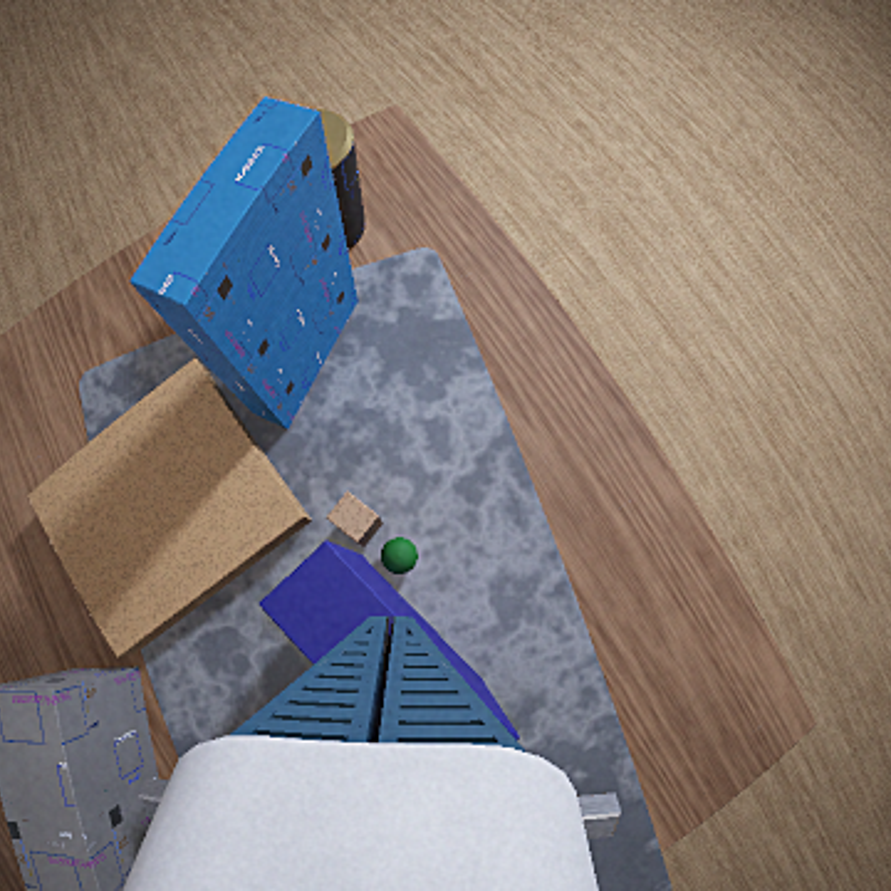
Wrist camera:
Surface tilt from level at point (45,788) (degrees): 0°
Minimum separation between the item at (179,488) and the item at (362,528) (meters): 0.019 meters
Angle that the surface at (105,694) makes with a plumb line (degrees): 0°
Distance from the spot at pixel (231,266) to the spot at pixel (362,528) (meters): 0.192 meters
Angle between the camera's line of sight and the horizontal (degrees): 77°
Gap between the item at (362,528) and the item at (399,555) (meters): 0.011 meters
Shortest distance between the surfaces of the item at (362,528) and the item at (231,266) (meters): 0.077 meters
